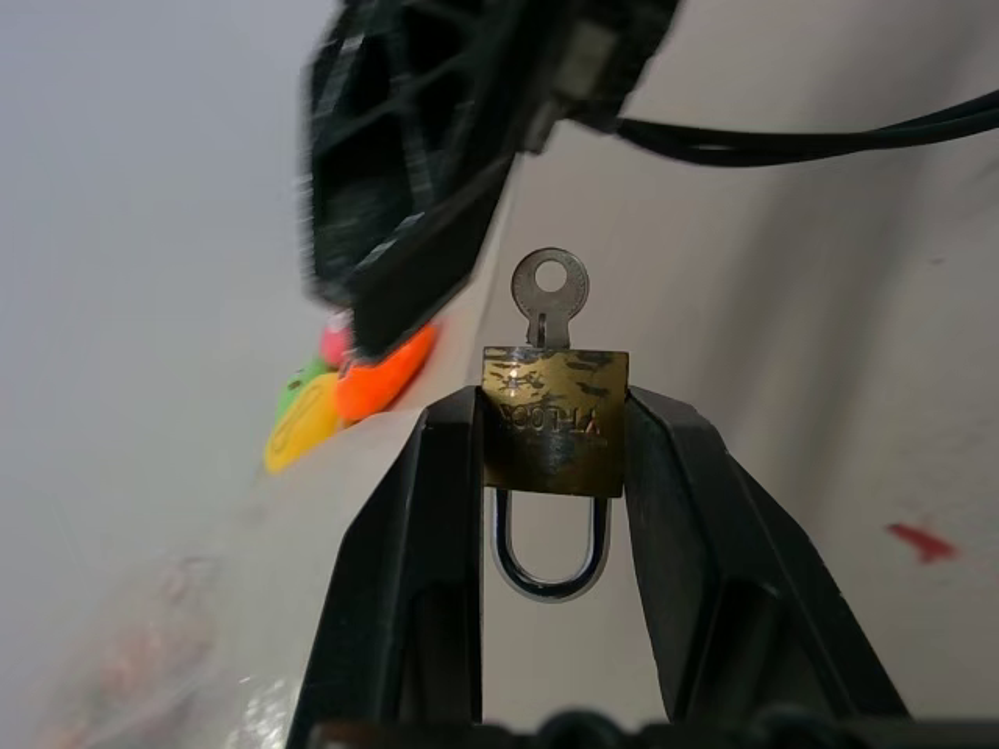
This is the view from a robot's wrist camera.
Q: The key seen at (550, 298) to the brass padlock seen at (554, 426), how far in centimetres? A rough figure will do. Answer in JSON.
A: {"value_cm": 2}
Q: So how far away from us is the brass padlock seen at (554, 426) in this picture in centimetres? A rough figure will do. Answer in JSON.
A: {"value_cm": 9}
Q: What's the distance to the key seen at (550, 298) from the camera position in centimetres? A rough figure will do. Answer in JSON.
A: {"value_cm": 10}
